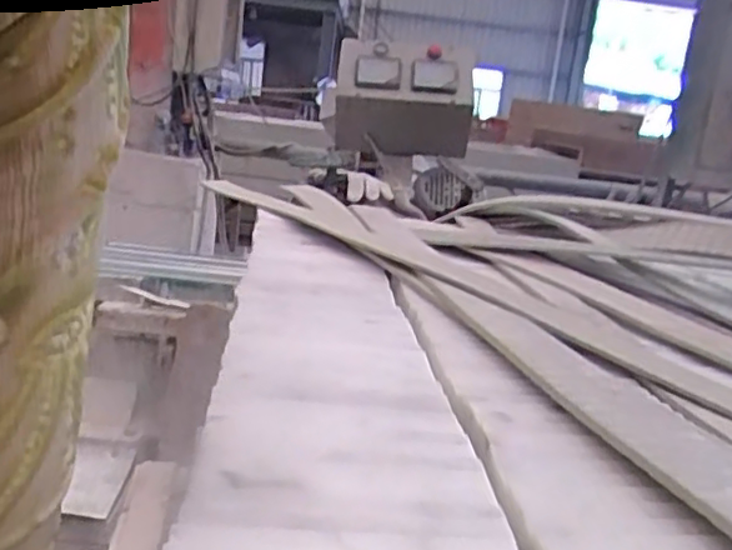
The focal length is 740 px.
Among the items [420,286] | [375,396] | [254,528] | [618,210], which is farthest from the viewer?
[618,210]

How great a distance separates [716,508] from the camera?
0.231 metres

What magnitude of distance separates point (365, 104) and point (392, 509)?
115.0cm

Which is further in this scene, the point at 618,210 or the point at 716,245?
the point at 618,210

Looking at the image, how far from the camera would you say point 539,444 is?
28.9 centimetres

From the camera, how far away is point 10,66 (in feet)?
0.594

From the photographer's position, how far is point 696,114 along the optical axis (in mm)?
1873

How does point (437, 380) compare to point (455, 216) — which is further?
point (455, 216)

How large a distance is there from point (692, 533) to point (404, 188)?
3.796ft

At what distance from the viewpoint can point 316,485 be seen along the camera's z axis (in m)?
0.242

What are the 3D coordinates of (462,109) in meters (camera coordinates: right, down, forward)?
(0.173, -0.296, 1.332)

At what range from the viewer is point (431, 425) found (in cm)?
29.9

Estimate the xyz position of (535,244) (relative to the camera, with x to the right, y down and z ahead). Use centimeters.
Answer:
(15.2, -2.7, 66.9)

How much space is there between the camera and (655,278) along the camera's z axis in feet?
1.814

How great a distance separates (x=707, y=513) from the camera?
0.232 m

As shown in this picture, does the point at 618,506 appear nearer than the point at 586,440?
Yes

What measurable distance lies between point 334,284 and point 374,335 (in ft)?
0.341

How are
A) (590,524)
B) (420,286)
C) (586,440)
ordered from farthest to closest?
(420,286) → (586,440) → (590,524)

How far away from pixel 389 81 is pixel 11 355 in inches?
48.15

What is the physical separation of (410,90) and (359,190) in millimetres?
203

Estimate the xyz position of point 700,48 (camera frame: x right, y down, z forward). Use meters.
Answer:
(0.839, -0.569, 1.869)

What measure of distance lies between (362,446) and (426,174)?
1.225 metres

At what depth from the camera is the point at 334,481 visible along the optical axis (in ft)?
0.804
